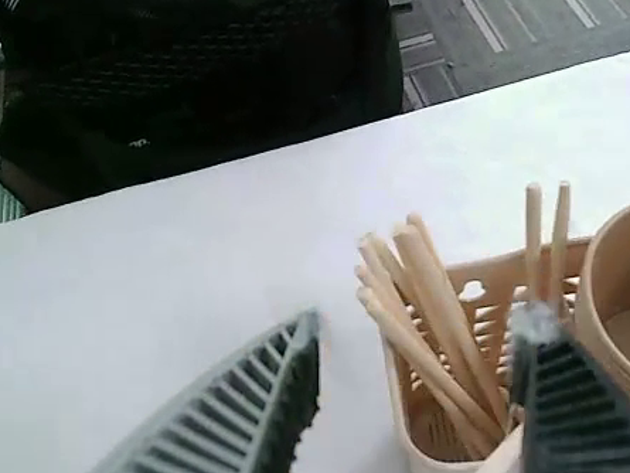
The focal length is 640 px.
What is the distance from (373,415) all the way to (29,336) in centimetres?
21.7

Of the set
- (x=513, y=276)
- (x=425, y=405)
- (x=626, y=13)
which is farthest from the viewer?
(x=626, y=13)

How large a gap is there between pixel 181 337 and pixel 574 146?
283mm

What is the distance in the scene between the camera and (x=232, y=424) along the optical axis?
0.10 m

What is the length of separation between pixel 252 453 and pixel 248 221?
0.33 metres

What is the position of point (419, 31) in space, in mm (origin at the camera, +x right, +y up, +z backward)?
(237, 462, -1424)

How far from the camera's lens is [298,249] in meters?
0.41

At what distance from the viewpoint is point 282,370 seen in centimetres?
11.7

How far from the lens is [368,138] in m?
0.45

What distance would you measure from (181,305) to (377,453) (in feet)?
0.48

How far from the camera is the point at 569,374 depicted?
109mm

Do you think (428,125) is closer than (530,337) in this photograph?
No

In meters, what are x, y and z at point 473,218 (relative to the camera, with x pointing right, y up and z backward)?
(0.102, 0.011, -0.408)

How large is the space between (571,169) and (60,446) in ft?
1.16

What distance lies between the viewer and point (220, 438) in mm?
101

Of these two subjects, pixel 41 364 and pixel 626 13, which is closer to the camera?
pixel 41 364

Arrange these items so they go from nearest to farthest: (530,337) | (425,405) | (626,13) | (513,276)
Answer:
(530,337)
(513,276)
(425,405)
(626,13)

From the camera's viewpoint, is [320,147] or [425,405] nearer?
[425,405]

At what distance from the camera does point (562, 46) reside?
135.8cm

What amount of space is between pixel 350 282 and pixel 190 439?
0.30 metres

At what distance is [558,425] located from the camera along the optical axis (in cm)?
9.9

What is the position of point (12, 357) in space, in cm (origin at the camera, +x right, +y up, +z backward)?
(-18.3, -7.3, -40.4)

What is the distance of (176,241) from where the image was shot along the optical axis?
1.398 feet
